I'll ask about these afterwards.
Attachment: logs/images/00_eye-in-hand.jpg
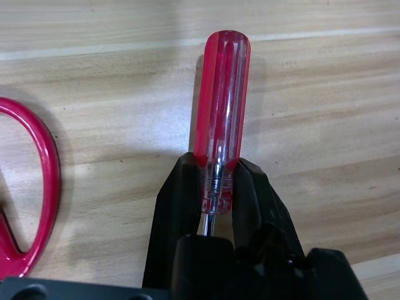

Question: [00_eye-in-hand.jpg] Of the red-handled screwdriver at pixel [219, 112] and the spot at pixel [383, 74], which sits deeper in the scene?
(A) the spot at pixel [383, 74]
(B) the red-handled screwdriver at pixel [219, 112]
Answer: (A)

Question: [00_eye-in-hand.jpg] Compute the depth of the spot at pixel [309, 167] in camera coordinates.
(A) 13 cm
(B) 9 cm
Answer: (A)

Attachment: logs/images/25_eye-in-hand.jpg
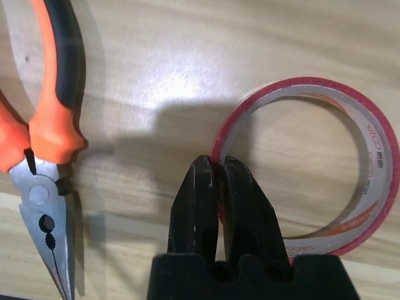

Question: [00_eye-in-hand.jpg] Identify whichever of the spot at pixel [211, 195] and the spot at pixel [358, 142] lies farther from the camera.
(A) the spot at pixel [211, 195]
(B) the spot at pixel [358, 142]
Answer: (B)

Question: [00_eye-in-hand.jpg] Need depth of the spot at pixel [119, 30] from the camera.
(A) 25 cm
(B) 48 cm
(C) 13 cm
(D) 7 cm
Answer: (C)

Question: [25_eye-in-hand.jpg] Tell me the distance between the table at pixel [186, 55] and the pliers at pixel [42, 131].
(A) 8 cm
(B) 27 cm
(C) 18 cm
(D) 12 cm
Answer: (A)

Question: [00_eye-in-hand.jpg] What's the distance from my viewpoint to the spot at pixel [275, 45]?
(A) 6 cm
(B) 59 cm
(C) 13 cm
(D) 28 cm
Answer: (C)

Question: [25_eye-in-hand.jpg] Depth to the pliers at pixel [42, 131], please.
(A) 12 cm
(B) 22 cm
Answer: (A)

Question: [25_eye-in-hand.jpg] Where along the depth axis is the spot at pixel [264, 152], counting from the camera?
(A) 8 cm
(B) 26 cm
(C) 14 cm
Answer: (C)

